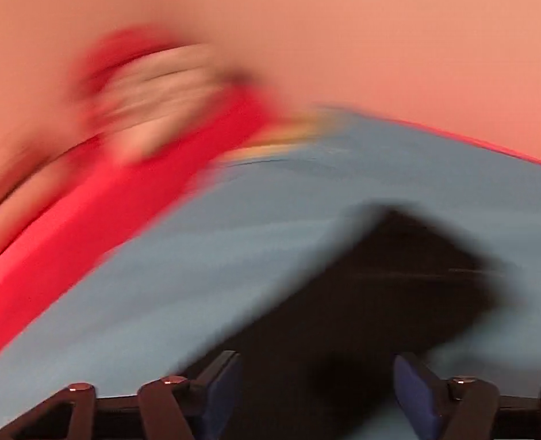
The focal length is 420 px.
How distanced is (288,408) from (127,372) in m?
0.14

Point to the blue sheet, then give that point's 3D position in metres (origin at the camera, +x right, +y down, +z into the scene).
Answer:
(134, 285), at (-0.121, 0.056, 0.363)

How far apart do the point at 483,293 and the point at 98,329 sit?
300mm

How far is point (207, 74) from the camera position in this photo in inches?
32.54

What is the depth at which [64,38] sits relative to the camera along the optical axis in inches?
49.17

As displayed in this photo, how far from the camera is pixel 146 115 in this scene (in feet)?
2.69

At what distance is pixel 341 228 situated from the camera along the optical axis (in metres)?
0.29

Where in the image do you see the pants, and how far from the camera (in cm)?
(364,297), 22.6 cm

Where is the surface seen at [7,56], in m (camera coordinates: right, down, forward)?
(-0.907, -0.569, 1.191)

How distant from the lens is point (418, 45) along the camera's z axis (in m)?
0.41

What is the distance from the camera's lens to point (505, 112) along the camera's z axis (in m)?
0.34

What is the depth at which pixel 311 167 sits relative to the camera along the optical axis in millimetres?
367

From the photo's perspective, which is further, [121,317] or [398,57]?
[398,57]

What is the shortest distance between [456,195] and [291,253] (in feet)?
0.38

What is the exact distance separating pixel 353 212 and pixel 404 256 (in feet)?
0.22

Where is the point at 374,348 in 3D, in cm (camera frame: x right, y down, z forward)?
(5.0, 6.2, 19.8)

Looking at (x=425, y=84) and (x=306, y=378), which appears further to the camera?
(x=425, y=84)

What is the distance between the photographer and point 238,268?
30.6 cm

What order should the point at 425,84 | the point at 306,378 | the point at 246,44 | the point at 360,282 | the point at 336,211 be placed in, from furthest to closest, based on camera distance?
1. the point at 246,44
2. the point at 425,84
3. the point at 336,211
4. the point at 360,282
5. the point at 306,378
